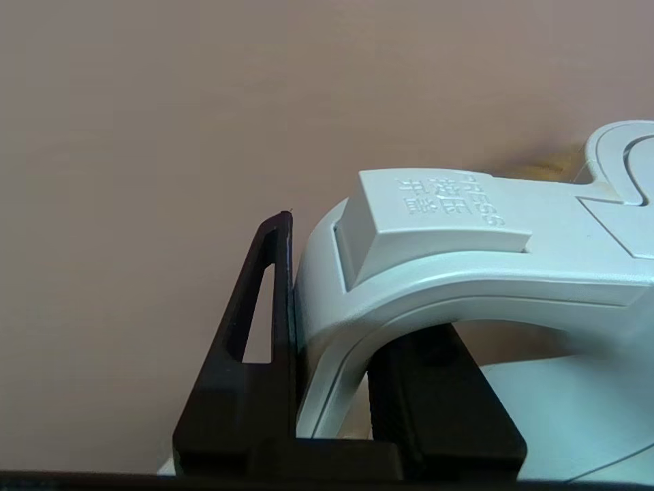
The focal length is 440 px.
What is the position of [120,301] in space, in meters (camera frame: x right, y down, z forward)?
(-0.157, 0.043, 0.329)

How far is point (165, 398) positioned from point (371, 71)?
357mm

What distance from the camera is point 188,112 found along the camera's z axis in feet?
0.810

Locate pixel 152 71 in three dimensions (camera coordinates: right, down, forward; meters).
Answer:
(-0.091, -0.090, 0.227)

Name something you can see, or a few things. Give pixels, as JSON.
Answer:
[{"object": "raised button marked PRESS", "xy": [437, 217]}]

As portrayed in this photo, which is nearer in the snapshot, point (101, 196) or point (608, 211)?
point (608, 211)

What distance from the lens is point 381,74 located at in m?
0.269

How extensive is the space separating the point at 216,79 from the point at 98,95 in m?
0.062

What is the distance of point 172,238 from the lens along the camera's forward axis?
0.303 m

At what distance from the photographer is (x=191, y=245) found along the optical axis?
12.32 inches

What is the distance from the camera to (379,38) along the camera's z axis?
25.3 cm

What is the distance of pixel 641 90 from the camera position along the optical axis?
33.9 centimetres

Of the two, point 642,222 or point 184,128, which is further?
point 184,128

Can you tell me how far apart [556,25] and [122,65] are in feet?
0.830

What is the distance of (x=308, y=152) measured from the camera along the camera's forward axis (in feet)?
0.950

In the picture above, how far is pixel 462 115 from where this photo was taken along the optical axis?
0.306m

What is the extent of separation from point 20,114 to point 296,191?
167 millimetres

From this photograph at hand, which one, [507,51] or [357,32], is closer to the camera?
[357,32]
